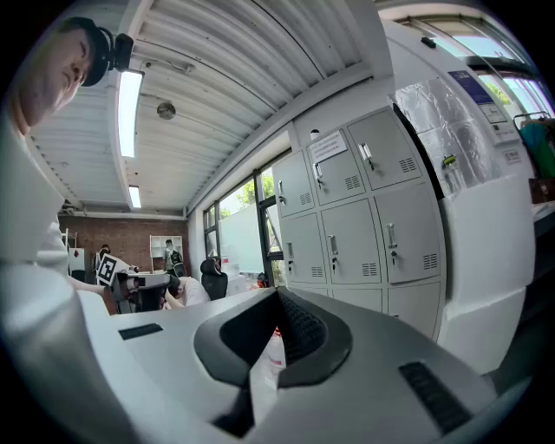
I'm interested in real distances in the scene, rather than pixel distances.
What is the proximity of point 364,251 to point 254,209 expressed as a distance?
200.5cm

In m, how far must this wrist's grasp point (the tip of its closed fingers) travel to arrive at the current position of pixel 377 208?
0.663

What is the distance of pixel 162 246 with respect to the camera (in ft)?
11.187

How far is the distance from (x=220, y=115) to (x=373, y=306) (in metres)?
2.369

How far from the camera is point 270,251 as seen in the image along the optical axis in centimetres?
200.6

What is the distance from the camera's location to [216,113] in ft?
4.235

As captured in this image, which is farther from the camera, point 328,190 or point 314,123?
point 314,123

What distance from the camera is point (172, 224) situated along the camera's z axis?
3.815 metres

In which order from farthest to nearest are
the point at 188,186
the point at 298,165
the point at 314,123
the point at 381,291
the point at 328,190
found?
the point at 188,186 > the point at 314,123 > the point at 298,165 > the point at 328,190 > the point at 381,291

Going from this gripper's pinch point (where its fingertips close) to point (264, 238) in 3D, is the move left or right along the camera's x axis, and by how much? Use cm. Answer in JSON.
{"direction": "left", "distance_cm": 21.0}

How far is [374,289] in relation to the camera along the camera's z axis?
0.528 meters

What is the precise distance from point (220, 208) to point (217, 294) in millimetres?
2597

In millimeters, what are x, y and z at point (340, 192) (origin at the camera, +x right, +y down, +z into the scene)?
(335, -168, 665)

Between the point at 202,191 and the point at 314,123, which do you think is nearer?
the point at 314,123

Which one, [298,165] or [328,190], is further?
[298,165]

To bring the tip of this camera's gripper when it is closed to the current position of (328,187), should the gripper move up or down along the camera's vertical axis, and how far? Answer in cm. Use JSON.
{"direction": "up", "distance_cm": 26.0}

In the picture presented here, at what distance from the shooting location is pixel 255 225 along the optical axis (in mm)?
2303

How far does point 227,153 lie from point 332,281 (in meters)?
2.486

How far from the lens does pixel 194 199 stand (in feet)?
11.584

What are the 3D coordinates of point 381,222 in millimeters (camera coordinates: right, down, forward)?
(489, -7, 528)

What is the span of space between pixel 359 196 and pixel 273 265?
1689mm

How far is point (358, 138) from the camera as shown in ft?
1.923

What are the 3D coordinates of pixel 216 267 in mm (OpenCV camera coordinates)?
(-648, 454, 1252)

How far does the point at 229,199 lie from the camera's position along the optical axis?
3032 mm

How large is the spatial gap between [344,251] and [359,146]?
1.896 ft

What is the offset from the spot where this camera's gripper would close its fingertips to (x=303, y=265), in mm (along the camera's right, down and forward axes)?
(161, 213, 696)

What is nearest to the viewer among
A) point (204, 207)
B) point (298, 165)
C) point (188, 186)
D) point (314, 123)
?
point (298, 165)
